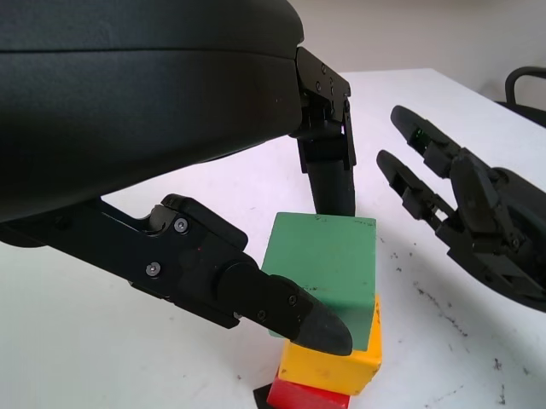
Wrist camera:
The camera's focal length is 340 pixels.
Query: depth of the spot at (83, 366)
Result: It's roughly 23.4 cm from the lens.
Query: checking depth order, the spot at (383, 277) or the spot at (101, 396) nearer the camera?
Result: Going with the spot at (101, 396).
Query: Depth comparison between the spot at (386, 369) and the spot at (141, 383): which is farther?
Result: My answer is the spot at (386, 369).
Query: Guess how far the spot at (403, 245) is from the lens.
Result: Estimated at 37.3 cm.
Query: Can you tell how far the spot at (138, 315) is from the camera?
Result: Around 26.5 cm.
